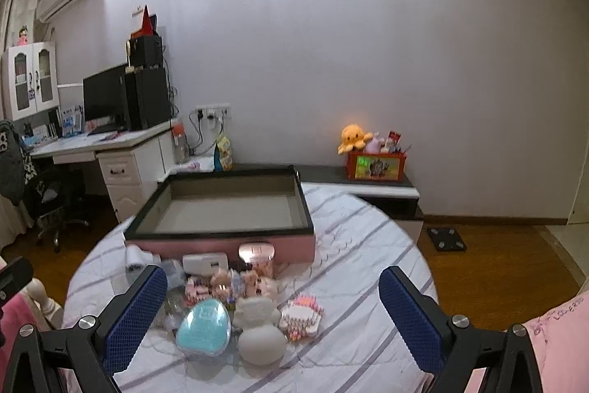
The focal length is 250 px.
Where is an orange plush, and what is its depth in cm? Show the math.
Location: (352, 136)
Edge pixels: (340, 134), (363, 149)
Span in the image = sqrt((363 - 340)^2 + (149 - 134)^2) = 27 px
Real span: about 14.5 cm
Distance from the camera = focal length * real span / span in the image = 250 * 14.5 / 27 = 134.3 cm
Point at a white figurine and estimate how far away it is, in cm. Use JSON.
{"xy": [258, 328], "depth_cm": 21.9}
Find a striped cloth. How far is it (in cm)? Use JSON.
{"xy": [359, 388], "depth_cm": 17.2}
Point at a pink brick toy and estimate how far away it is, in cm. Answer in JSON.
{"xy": [302, 316], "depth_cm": 23.9}
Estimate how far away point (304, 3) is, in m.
1.134
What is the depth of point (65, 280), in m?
1.143
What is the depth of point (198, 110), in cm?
152.8
